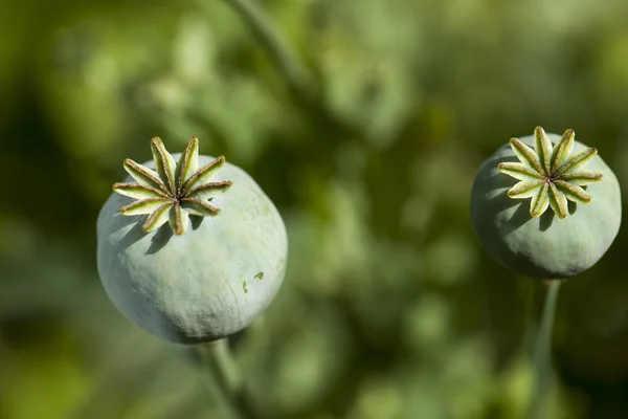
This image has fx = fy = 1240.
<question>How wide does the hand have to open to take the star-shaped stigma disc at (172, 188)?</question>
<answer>0.022m</answer>
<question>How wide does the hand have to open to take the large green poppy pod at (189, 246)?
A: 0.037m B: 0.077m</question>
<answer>A: 0.037m</answer>
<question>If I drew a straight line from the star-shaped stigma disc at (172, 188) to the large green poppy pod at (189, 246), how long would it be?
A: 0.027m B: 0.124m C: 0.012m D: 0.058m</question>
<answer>C: 0.012m</answer>
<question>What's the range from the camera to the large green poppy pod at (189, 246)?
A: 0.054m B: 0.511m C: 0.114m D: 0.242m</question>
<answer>D: 0.242m</answer>
